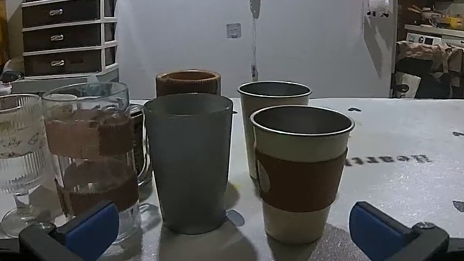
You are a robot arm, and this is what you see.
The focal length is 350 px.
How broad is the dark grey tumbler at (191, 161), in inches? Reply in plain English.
Side to side, the width of the dark grey tumbler at (191, 161) is about 2.5 in.
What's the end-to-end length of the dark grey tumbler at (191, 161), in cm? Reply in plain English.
The true length of the dark grey tumbler at (191, 161), not its pixel size, is 12.6 cm.
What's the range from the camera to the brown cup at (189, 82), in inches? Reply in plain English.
The brown cup at (189, 82) is at a depth of 13.7 in.
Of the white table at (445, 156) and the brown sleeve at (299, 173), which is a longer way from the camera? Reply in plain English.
Of the white table at (445, 156) and the brown sleeve at (299, 173), the more distant from the viewpoint is the white table.
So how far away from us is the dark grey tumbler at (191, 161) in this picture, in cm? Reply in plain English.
The estimated depth of the dark grey tumbler at (191, 161) from the camera is 27.3 cm.
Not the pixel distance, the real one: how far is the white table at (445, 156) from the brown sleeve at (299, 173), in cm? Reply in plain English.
As the crow flies, the white table at (445, 156) to the brown sleeve at (299, 173) is 32.0 cm.
